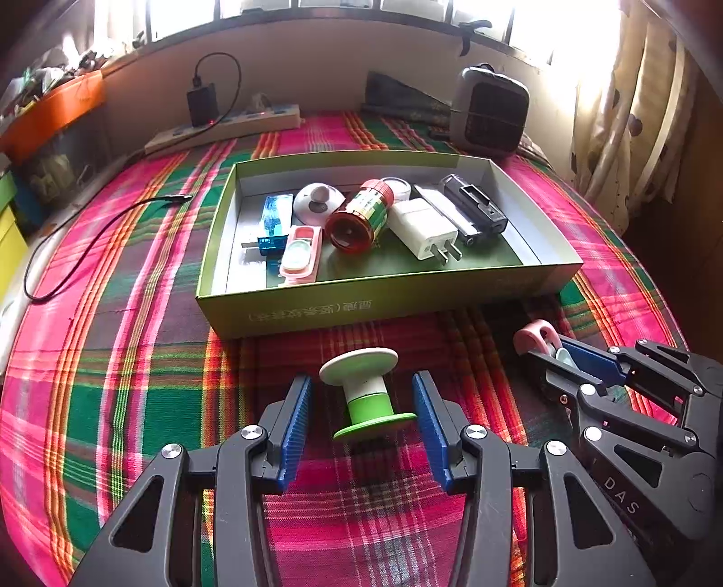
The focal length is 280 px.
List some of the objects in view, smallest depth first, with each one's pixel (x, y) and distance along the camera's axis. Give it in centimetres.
green and white spool: [360, 373]; 11.1 cm
green cardboard box: [563, 269]; 15.2 cm
red-lidded glass jar: [354, 226]; 16.0 cm
white power adapter: [427, 234]; 16.8 cm
blue plastic device: [275, 223]; 17.1 cm
white round device: [313, 204]; 18.1 cm
black plastic device: [490, 221]; 19.1 cm
white round device: [401, 188]; 20.4 cm
black power adapter: [201, 100]; 28.0 cm
gray portable speaker: [490, 109]; 28.0 cm
white power strip: [278, 118]; 32.8 cm

